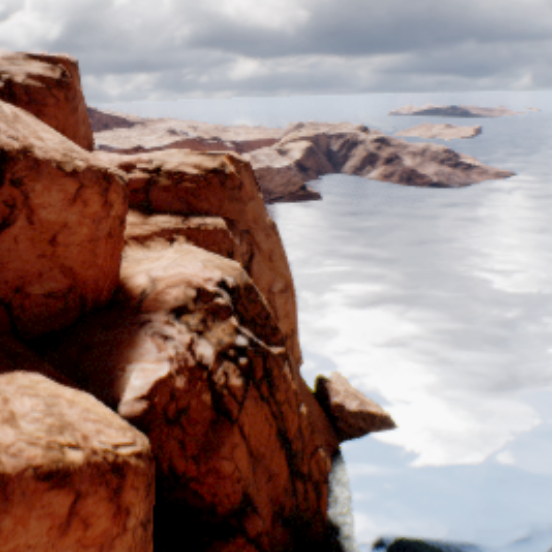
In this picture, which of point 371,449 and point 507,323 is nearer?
point 371,449

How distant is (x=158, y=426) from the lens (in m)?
29.1

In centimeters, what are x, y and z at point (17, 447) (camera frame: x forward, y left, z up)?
(2190, 862, -571)

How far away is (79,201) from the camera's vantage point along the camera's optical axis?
109 feet

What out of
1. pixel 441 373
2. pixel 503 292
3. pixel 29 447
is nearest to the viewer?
pixel 29 447

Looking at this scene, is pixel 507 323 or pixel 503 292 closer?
pixel 507 323

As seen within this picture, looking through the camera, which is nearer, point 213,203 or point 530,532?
point 530,532

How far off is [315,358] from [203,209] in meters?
19.9

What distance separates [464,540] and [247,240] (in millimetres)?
25329

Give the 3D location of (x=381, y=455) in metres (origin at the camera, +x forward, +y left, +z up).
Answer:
(51.40, -6.61, -11.98)

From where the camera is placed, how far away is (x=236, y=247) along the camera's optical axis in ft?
171

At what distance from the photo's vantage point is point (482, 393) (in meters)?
61.0

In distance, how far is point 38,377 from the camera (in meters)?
25.8

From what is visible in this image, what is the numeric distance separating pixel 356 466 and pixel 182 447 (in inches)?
869

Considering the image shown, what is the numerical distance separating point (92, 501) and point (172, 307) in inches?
506

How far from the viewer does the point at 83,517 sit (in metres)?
23.1

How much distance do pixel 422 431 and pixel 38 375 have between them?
3563cm

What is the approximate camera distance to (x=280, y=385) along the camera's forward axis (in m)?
37.2

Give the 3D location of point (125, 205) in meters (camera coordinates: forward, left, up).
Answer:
(36.15, 8.43, 3.88)

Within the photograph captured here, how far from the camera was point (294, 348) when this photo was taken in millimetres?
62707

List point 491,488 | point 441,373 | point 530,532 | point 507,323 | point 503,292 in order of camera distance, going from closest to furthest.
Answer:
point 530,532
point 491,488
point 441,373
point 507,323
point 503,292

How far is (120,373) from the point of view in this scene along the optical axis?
30173 mm

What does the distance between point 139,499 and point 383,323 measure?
171 ft
